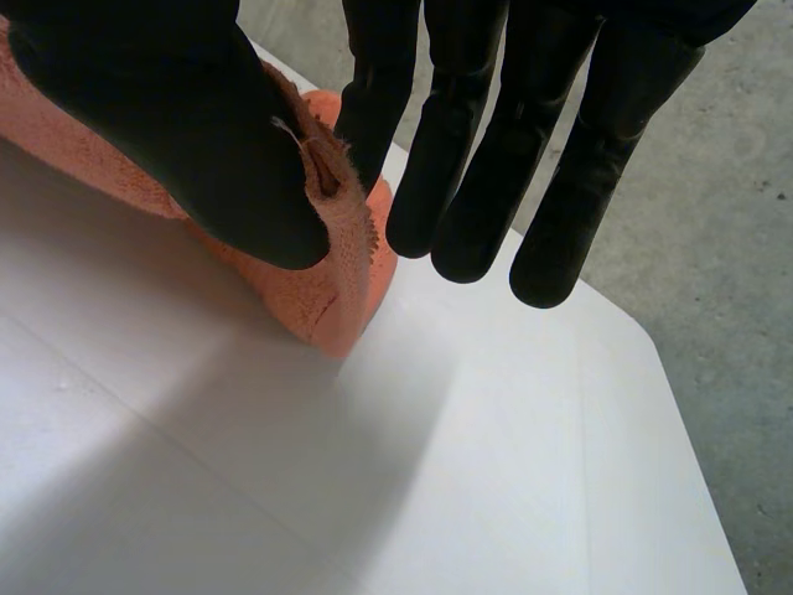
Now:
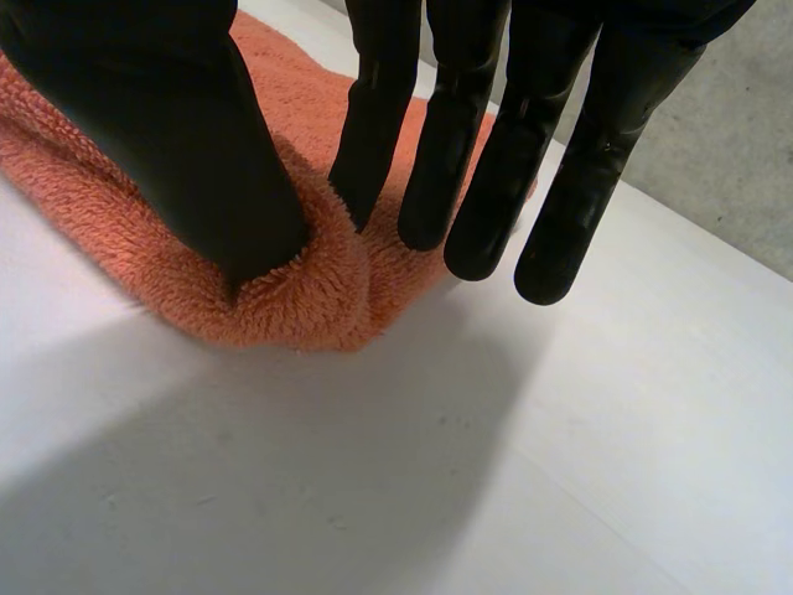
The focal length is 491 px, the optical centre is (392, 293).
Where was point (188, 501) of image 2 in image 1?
out of view
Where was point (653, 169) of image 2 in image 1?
hidden
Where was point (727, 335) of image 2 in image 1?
[435, 308]
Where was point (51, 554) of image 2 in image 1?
out of view
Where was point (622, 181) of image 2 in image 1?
hidden
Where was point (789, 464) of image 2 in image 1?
[425, 408]
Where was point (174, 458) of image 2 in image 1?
out of view
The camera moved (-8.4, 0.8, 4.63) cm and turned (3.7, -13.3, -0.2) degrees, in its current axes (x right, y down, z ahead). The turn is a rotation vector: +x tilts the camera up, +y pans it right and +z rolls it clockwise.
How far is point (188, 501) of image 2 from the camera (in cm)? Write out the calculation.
In image 1: out of view, so can't triangulate
Depth ≈ 9.0 cm
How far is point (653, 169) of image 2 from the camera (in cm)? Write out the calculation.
In image 1: hidden, so can't triangulate
Depth ≈ 57.2 cm
